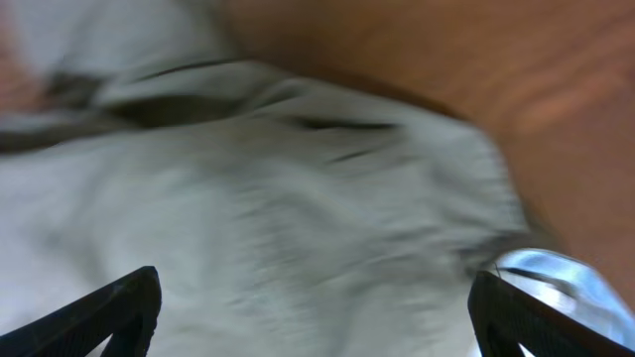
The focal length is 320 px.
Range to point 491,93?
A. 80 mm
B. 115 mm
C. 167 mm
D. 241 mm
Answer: D
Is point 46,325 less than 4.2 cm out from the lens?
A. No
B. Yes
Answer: A
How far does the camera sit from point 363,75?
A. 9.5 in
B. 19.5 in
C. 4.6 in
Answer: A
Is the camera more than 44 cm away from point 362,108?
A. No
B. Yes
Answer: A
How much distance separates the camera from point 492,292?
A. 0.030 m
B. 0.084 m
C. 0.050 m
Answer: B
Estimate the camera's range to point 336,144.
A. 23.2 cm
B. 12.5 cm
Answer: A
